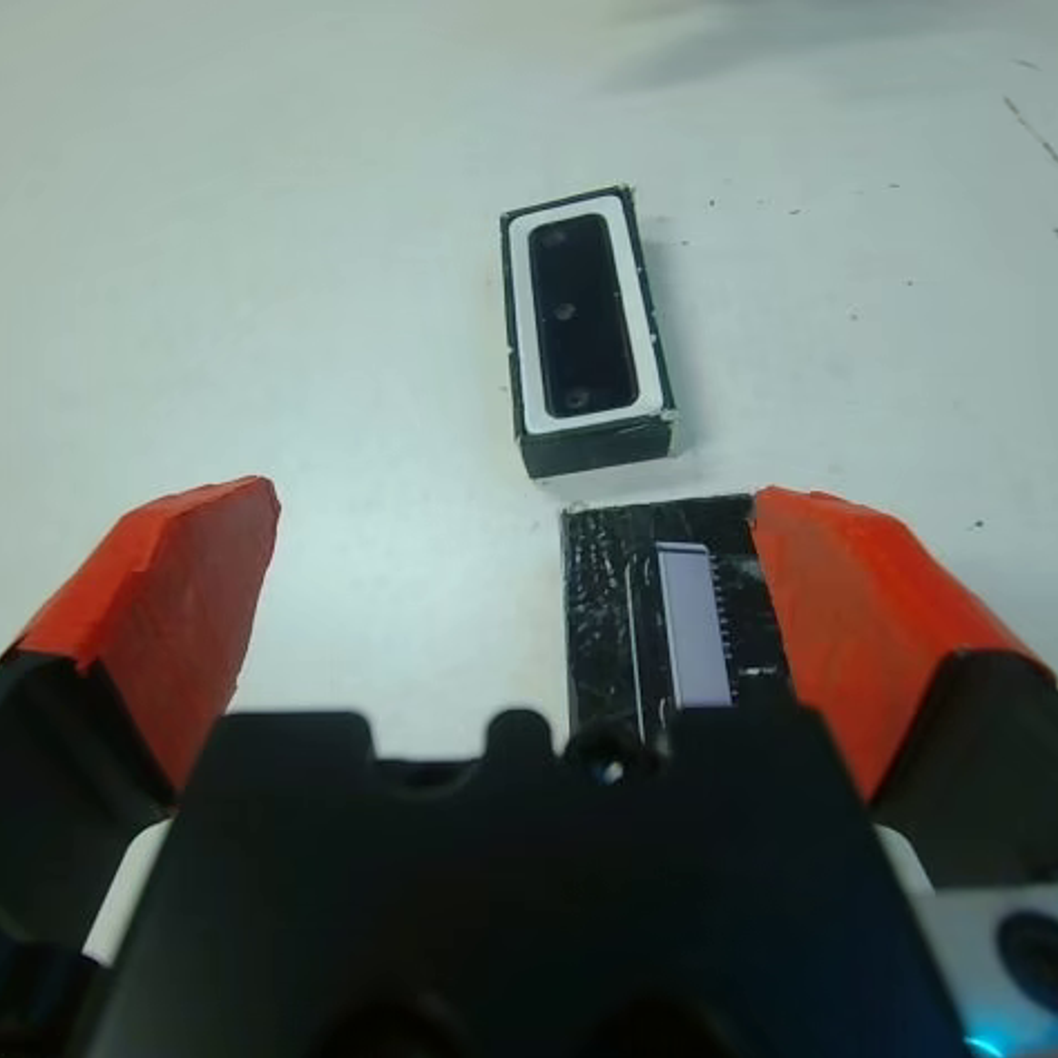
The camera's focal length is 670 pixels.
Let's figure out how wide the box is.
A: 4.6 centimeters B: 9.2 centimeters
Answer: A
Could you estimate how far the box is from the camera?
A: 21.9 centimeters B: 44.8 centimeters
Answer: A
I'd like to know the distance between the lid located at (659, 614) and the box located at (521, 338).
A: 103.9 centimeters B: 10.7 centimeters C: 48.8 centimeters D: 22.9 centimeters
Answer: B
